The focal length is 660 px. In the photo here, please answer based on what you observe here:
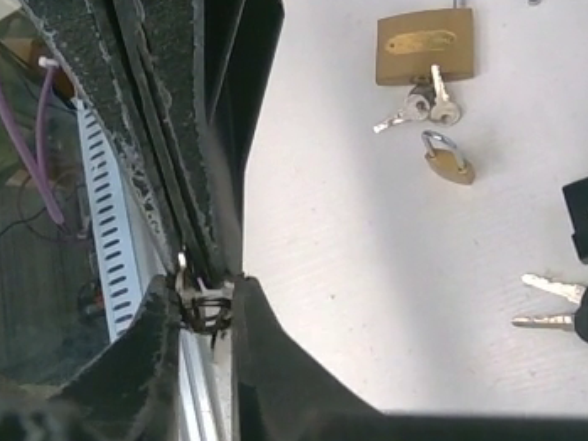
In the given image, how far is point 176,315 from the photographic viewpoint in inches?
4.55

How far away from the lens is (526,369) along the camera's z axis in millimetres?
421

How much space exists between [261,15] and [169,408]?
0.118 m

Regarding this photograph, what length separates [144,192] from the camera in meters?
0.138

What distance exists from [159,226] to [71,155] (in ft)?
1.647

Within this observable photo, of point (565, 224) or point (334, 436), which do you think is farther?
point (565, 224)

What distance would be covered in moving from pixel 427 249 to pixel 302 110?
0.147 meters

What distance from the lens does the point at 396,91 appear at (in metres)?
0.494

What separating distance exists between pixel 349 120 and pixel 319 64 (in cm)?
5.6

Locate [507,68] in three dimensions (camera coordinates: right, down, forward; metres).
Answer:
(0.146, -0.105, 0.469)

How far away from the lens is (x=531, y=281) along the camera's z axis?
43.1cm

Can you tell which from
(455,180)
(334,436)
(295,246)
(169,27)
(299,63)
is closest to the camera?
(334,436)

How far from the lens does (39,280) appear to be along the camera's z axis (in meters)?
0.776

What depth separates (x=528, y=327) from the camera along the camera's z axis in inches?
16.78

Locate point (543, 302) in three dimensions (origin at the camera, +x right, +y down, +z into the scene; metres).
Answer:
(0.153, 0.051, 0.427)

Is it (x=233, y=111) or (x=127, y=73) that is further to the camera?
(x=233, y=111)

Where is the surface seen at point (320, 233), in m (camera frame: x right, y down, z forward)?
(0.019, 0.009, 0.489)

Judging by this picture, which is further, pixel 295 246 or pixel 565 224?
pixel 295 246

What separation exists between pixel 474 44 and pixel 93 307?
37.3cm

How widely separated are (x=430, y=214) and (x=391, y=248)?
0.035m

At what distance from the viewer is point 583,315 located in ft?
1.338

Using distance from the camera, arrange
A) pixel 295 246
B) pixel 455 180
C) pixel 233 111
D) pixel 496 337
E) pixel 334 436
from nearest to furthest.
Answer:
pixel 334 436 → pixel 233 111 → pixel 496 337 → pixel 455 180 → pixel 295 246

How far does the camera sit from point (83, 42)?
122 mm
